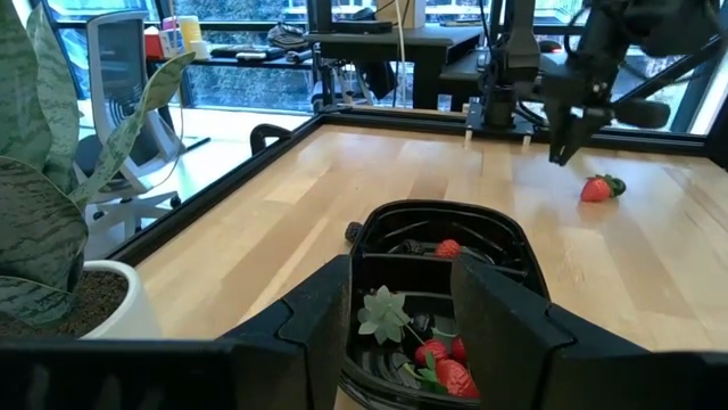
Along the gripper's own axes, the strawberry near (453,376) is offset from the fingertips by 4.3 centimetres right, 12.1 centimetres down and 8.4 centimetres forward.
